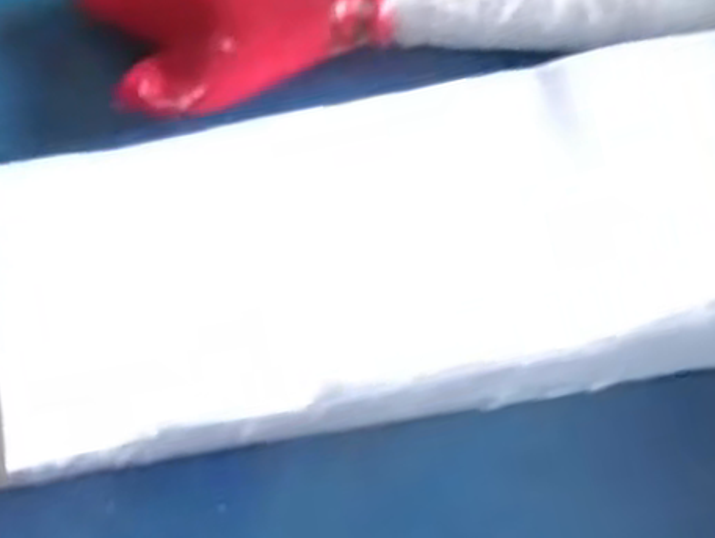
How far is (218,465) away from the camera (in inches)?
13.74

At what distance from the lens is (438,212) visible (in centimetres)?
34.4

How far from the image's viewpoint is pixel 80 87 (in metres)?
0.399

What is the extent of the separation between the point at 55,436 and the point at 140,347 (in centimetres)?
3.3

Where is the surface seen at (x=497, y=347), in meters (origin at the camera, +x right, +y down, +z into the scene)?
(0.040, 0.022, 0.323)

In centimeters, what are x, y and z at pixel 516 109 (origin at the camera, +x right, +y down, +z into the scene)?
(5.0, -5.0, 35.5)

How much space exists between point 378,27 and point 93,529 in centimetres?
18.0

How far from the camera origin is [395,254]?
0.339 m

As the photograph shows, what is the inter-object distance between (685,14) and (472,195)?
3.91 inches

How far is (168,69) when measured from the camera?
0.373 meters

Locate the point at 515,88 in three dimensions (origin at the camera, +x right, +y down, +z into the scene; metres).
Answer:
(0.050, -0.057, 0.358)

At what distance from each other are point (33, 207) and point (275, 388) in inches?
3.62

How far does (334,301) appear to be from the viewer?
0.335 m

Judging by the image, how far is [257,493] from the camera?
13.64 inches

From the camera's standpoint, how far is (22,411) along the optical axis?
319 millimetres

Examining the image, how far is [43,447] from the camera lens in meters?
0.314
